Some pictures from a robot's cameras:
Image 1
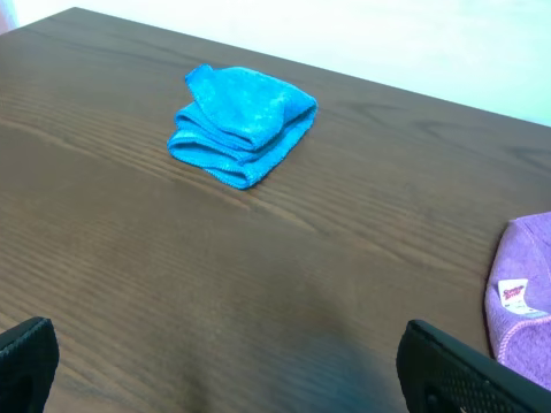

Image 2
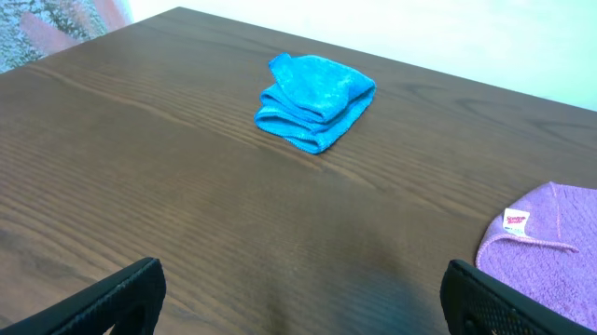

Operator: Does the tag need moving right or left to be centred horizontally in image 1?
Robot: left
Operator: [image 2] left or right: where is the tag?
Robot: right
